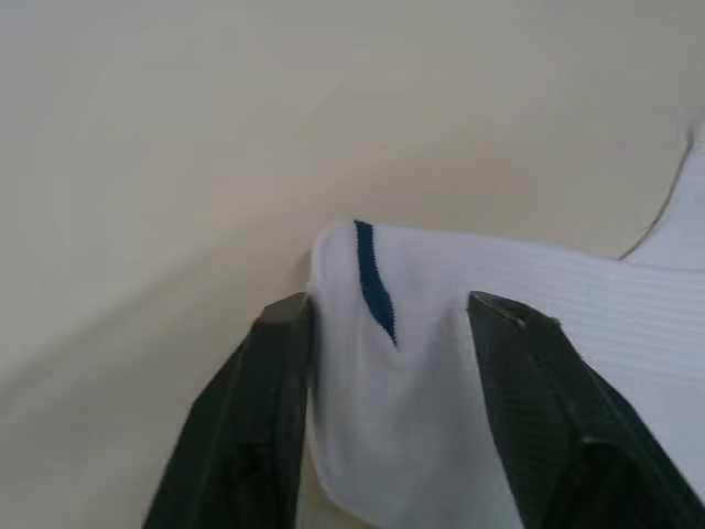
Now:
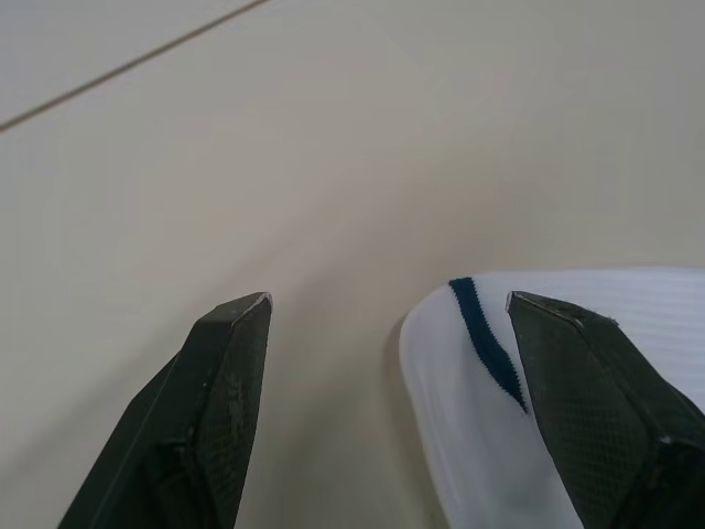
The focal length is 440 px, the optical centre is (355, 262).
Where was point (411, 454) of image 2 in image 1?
hidden
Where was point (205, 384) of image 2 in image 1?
on the gripper
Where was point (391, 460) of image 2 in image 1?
hidden
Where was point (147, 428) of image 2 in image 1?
on the gripper
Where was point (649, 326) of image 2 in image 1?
hidden
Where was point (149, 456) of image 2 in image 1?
on the gripper
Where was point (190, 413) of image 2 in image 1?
on the gripper
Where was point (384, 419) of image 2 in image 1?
hidden
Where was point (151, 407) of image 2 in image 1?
on the gripper
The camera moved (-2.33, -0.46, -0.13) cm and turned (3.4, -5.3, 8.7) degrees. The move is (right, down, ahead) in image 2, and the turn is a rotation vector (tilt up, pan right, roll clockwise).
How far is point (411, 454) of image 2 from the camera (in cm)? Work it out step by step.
Same point in image 1: hidden, so can't triangulate
Estimated depth ~ 10.6 cm
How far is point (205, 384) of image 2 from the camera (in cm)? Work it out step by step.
Same point in image 1: it moves with the camera, so can't triangulate
Estimated depth ~ 6.1 cm
